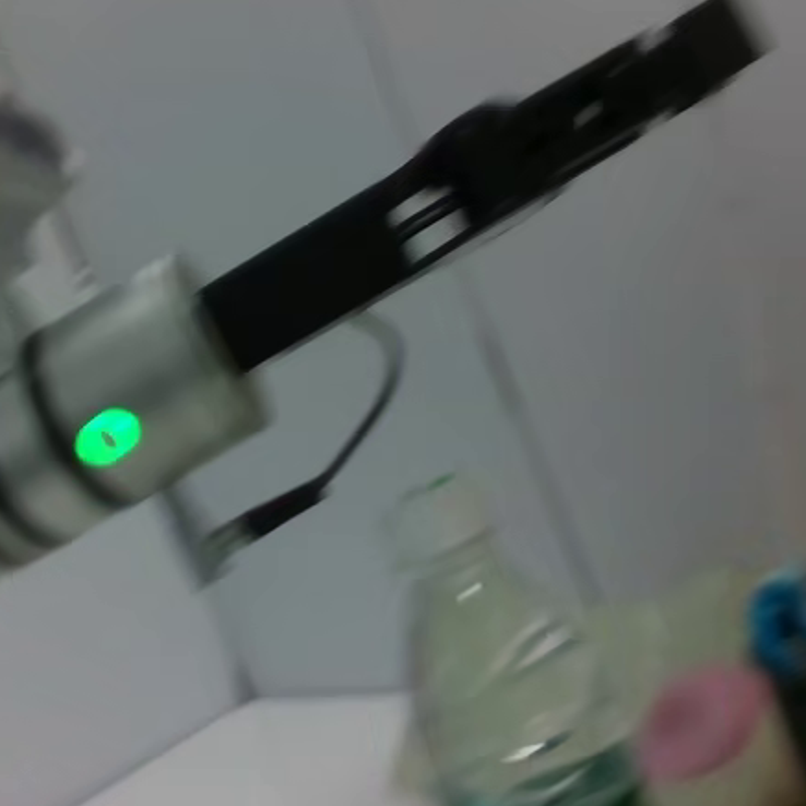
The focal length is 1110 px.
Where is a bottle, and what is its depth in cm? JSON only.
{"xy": [521, 727], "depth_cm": 31.1}
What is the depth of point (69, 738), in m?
0.873
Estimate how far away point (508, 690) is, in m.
0.312
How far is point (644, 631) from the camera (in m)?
0.568
